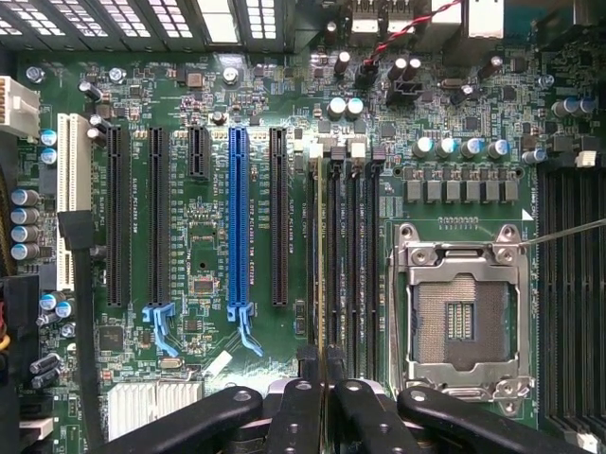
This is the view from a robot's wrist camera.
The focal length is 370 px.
- How far away does the empty CPU socket at (463,312) sit from the point where this was shot?
(A) 4.0 cm
(B) 6.7 cm
(C) 19.5 cm
(D) 11.5 cm
- C
- Tell me the distance between the camera and the point at (279,268).
(A) 10.9 cm
(B) 6.2 cm
(C) 19.1 cm
(D) 3.5 cm
- C
- Quick check: how far is the empty CPU socket at (463,312) from the point at (77,422)?
(A) 20.9 cm
(B) 84.3 cm
(C) 42.0 cm
(D) 10.4 cm
- A
- distance camera the point at (209,107)
(A) 31.6 cm
(B) 19.4 cm
- B
- What depth does the camera see the point at (548,403) at?
(A) 32.5 cm
(B) 19.7 cm
- B
- Distance of the point at (204,392) from the lens?
(A) 29.3 cm
(B) 19.2 cm
- B
- So how far away from us is the point at (77,422) in this picture?
(A) 38.4 cm
(B) 19.0 cm
- B
